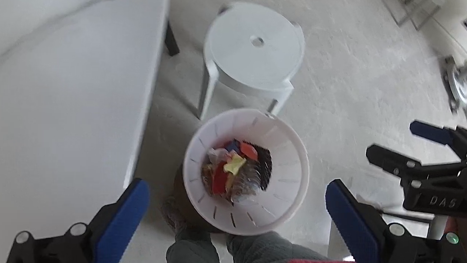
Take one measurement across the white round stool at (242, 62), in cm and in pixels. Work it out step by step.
Real span ≈ 25.7 cm
Opposite edges: (204, 59), (298, 68)
Apparent span = √((298 - 204)² + (68 - 59)²) = 94 px
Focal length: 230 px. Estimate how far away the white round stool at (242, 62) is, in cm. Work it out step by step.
Distance = focal length · real span / apparent span = 230 · 25.7 / 94 = 62.9 cm
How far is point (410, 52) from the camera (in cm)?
127.1
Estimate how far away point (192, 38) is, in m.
1.056
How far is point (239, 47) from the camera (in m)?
0.590
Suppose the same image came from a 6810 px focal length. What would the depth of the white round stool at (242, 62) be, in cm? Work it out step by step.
Distance = focal length · real span / apparent span = 6810 · 25.7 / 94 = 1861.9 cm
